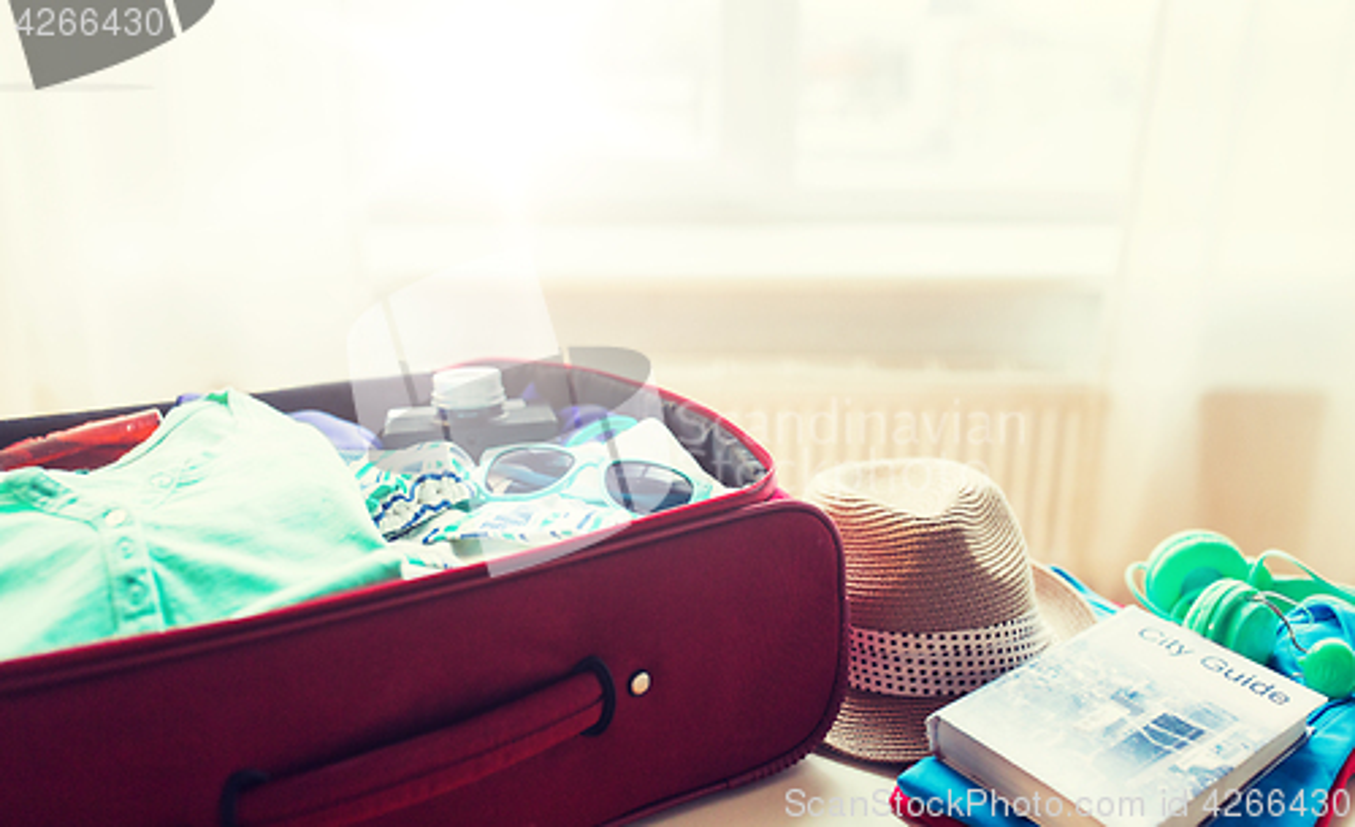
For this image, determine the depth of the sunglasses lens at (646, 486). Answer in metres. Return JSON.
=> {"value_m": 0.543}
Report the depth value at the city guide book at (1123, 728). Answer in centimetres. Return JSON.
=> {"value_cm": 48.7}
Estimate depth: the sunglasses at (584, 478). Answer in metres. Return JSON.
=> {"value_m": 0.561}
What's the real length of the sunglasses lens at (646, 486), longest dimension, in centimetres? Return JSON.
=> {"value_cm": 4.6}
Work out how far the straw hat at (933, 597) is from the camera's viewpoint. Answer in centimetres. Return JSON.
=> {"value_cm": 56.3}
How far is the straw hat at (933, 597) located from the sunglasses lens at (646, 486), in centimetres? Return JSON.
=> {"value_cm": 18.0}
